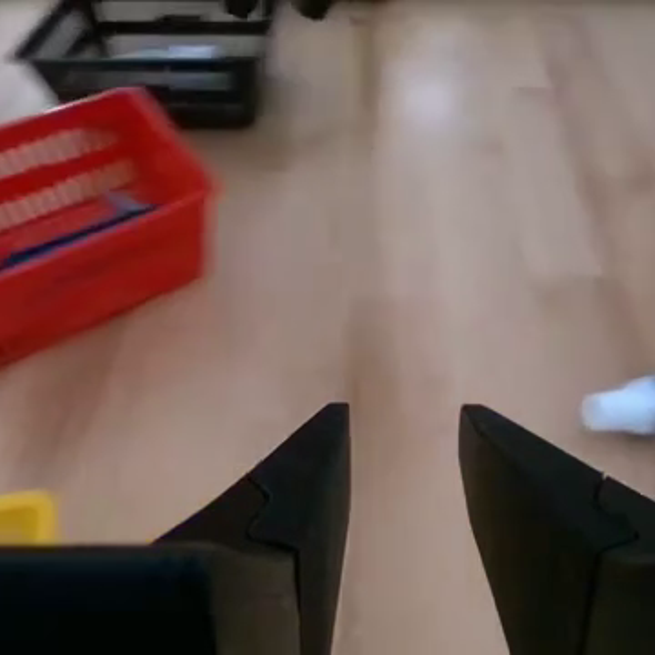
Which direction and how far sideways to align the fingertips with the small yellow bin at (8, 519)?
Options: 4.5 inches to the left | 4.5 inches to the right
4.5 inches to the left
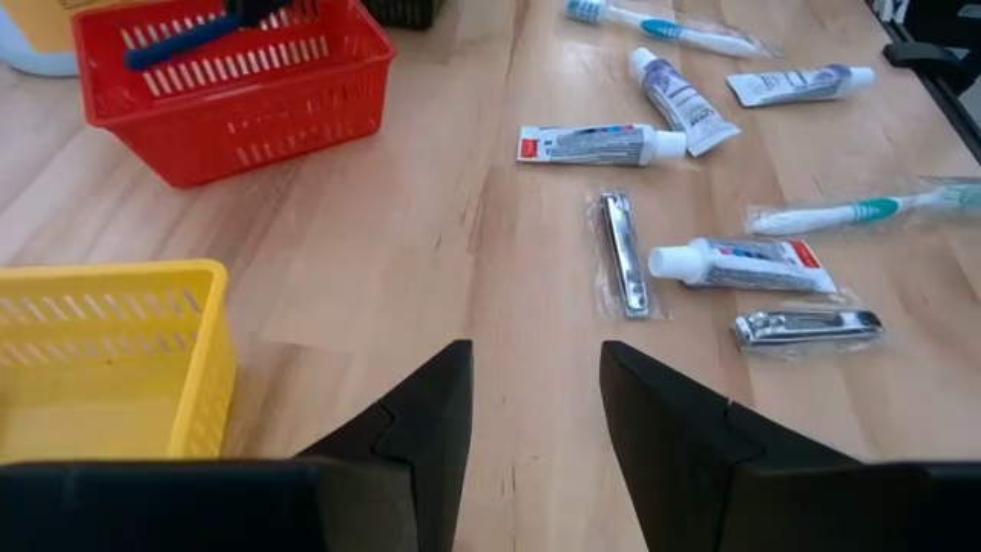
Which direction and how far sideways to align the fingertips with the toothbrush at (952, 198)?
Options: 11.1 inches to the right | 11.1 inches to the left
11.1 inches to the right
